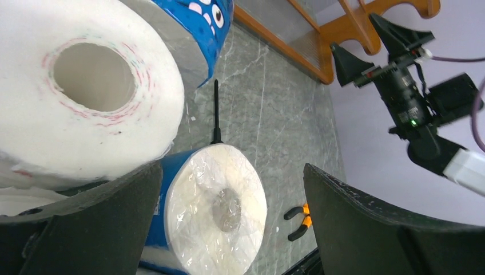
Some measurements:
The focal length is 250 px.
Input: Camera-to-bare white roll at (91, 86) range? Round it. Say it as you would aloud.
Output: thirteen centimetres
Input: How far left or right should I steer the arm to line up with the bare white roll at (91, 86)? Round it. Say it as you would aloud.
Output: left seven centimetres
